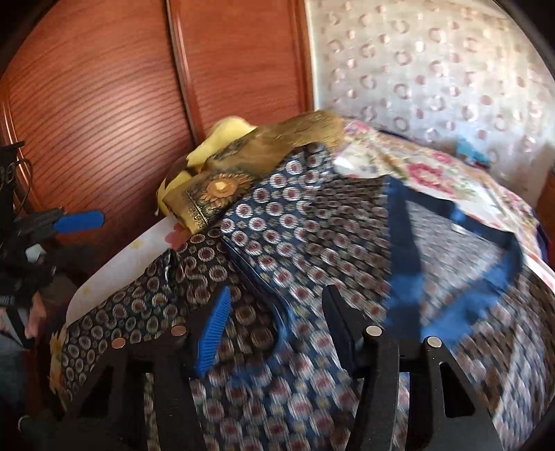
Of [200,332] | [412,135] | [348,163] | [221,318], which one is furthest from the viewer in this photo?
[412,135]

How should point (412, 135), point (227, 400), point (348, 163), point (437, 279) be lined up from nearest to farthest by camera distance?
point (227, 400)
point (437, 279)
point (348, 163)
point (412, 135)

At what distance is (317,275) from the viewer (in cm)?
18.9

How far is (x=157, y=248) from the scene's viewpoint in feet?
0.82

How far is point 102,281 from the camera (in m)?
0.22

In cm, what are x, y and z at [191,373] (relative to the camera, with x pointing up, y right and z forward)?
(-4.8, -2.9, 6.1)

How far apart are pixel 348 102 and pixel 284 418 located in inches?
91.07

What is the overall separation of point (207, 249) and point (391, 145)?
1.20m

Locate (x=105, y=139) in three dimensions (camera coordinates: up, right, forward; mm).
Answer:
(336, -581, 516)

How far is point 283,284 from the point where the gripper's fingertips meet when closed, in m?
0.06

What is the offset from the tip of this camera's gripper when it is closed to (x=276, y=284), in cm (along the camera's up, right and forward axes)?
(-0.5, 0.0, 5.6)

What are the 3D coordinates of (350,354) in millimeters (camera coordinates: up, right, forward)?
(-43, 28, 68)

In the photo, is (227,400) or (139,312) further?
(139,312)

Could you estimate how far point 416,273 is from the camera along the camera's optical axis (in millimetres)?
172

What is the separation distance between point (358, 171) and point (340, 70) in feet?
5.13

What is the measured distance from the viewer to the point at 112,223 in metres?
0.66

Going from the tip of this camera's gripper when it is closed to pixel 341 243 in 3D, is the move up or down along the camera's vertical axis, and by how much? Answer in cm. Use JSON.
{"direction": "up", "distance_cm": 3.0}

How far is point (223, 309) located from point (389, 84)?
214.0 cm

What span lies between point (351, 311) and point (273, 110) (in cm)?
114.0

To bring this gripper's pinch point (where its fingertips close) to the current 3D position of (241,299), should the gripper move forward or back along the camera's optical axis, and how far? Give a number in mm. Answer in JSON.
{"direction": "forward", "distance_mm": 51}

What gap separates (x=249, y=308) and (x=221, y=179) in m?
0.16

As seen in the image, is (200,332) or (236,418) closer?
(200,332)

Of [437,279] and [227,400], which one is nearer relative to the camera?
[227,400]

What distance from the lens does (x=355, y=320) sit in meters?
0.08

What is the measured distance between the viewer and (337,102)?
183.3 centimetres

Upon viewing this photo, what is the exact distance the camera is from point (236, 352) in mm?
147

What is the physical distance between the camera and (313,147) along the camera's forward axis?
256mm
